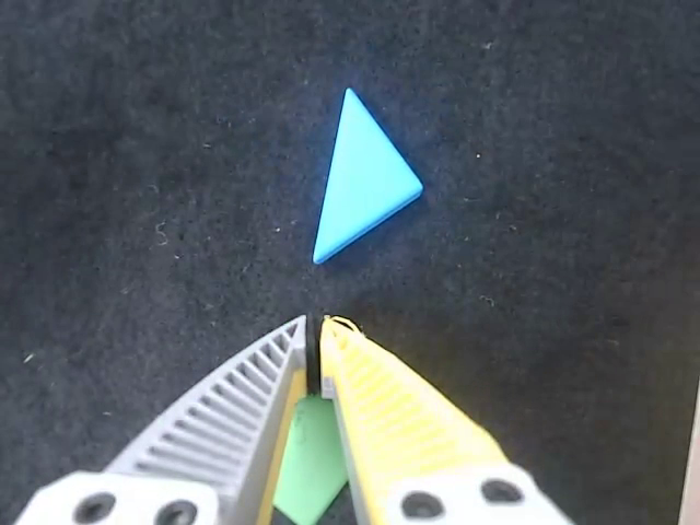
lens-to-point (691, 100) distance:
129 mm
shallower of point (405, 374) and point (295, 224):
point (405, 374)
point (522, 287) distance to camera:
130 mm
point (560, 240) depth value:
130 mm
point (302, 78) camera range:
139 mm
